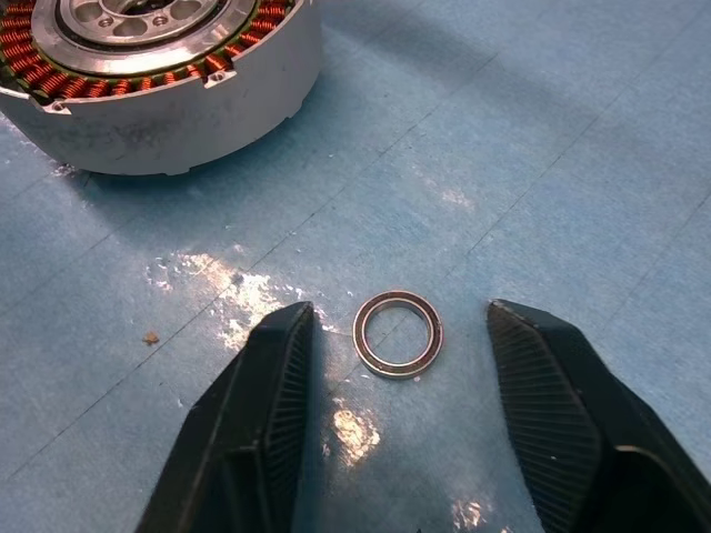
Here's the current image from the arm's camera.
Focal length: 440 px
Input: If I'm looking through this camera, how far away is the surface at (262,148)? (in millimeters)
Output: 130 millimeters
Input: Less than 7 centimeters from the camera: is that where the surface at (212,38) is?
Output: nope
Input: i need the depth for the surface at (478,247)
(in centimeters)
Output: 11.5 centimeters
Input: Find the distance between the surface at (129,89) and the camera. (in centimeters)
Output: 10.6 centimeters
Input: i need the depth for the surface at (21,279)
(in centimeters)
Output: 11.4 centimeters
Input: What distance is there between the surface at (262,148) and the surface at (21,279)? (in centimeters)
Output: 7.3 centimeters
